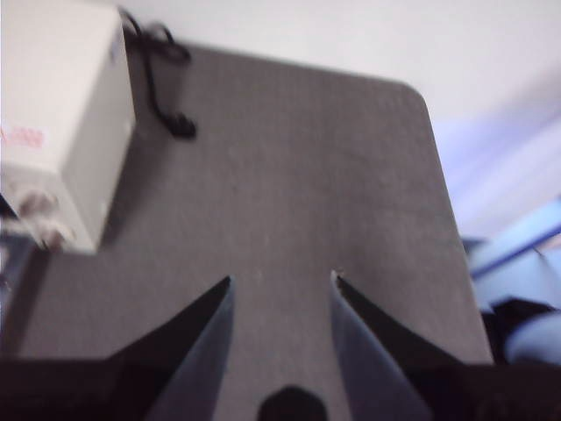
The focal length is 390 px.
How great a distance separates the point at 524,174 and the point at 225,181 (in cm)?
88.9

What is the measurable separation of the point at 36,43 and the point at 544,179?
1.216m

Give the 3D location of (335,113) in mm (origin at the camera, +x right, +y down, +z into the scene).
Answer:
(88, -176, 725)

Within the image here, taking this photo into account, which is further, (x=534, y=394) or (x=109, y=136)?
(x=109, y=136)

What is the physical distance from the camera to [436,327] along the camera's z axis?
57.7 centimetres

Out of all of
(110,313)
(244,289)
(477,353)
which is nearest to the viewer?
(110,313)

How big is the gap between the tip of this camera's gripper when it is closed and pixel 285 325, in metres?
0.408

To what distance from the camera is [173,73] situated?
670mm

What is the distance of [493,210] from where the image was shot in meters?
1.299

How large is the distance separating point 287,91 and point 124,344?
48.9 centimetres

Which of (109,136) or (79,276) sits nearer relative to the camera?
(109,136)

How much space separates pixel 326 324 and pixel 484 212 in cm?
99.6

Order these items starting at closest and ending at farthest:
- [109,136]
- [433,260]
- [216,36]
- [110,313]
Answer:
[109,136] < [110,313] < [433,260] < [216,36]

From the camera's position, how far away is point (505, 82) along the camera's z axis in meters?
0.787

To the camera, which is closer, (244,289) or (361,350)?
(361,350)

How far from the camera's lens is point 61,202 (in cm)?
36.7

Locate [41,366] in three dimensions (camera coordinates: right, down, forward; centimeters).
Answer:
(-3.5, 2.2, 5.6)

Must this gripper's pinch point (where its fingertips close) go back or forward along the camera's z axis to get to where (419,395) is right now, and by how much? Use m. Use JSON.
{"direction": "back", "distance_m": 0.064}

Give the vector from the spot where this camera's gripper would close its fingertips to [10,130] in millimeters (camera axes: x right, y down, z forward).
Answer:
(-227, -91, 191)

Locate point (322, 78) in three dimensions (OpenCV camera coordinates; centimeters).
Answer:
(6.6, -25.1, 75.9)

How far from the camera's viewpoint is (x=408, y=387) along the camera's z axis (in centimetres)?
7.3

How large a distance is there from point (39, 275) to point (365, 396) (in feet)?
1.609

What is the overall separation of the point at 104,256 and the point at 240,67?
40.9 cm

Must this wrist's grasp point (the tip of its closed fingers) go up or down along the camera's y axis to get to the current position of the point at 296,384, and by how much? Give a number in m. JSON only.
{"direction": "down", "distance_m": 0.191}

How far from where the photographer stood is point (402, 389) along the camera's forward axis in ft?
0.250

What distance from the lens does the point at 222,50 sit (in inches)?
28.49

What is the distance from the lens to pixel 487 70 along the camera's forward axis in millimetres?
760
